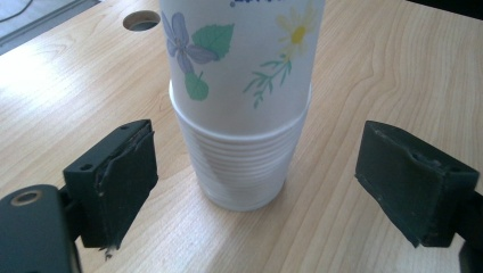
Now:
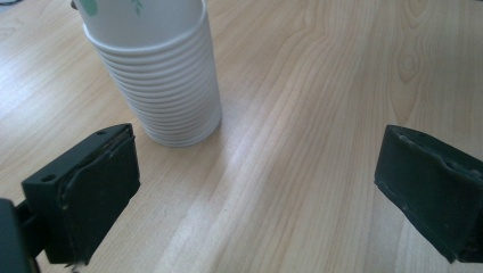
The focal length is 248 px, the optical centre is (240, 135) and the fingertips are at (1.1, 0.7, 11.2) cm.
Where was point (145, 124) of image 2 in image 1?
[204, 185]
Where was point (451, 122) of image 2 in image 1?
out of view
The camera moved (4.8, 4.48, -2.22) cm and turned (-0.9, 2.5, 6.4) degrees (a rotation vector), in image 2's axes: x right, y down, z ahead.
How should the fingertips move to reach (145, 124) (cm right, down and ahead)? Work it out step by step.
In image 1: (204, 185)
Lens distortion: small
With the camera's turn undone = (204, 185) rotated by (0.9, -2.5, -6.4) degrees = (199, 186)
Disparity in y = 186 - 124 = 62 px
Pixels from centre = 186 - 135 = 51 px
Depth = (focal length * move down - pixels from centre * move ahead) / disparity = (248 * 4.48 - 51 * (-2.22)) / 62 = (1111.04 - (-113.22)) / 62 = 1224.26 / 62 = 19.7 cm
Right of the camera = (x - centre x) * depth / focal length = (145 - 240) * 19.7 / 248 = -7.5 cm
Down from the camera = (y - centre y) * depth / focal length = (124 - 135) * 19.7 / 248 = -0.9 cm
From the fingertips = (right, down, depth) - fingertips = (-7.5, -0.9, 19.7) - (1.1, 0.7, 11.2) = (-8.6, -1.6, 8.5) cm
Between the fingers? no
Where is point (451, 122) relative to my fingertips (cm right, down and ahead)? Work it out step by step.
In image 1: out of view, so can't triangulate
Depth ~ 21.9 cm
Right of the camera ~ 18.9 cm
Down from the camera ~ -1.2 cm
From the fingertips = (right, down, depth) - fingertips = (18.9, -1.2, 21.9) - (1.1, 0.7, 11.2) = (17.8, -1.9, 10.7) cm
Between the fingers? no
